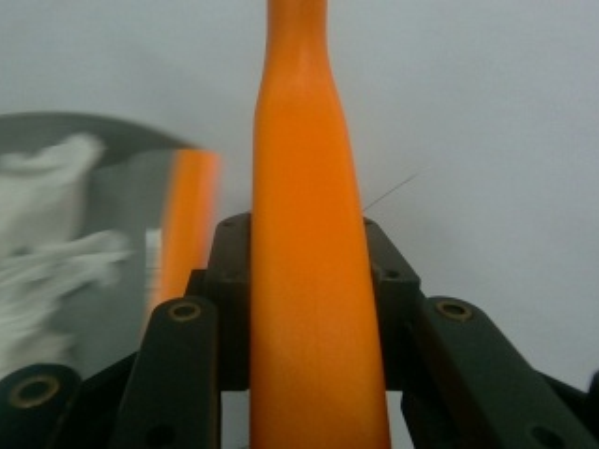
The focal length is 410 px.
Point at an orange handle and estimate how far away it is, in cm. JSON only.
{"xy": [317, 386], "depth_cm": 6.7}
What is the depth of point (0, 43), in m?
0.23
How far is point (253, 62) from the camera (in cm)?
20.7
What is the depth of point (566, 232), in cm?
15.1
